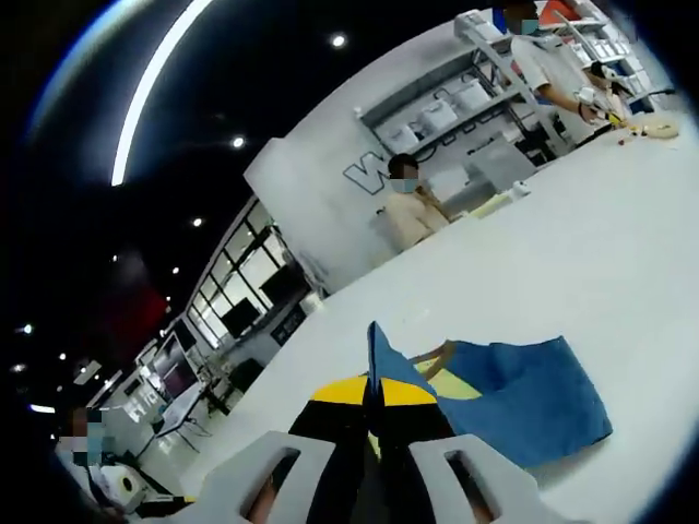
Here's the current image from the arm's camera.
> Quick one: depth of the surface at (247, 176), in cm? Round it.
273
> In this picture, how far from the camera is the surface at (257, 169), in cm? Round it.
267
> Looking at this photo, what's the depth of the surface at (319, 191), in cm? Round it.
266
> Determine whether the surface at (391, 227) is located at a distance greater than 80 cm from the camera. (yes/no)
yes
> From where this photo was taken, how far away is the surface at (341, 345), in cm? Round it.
61
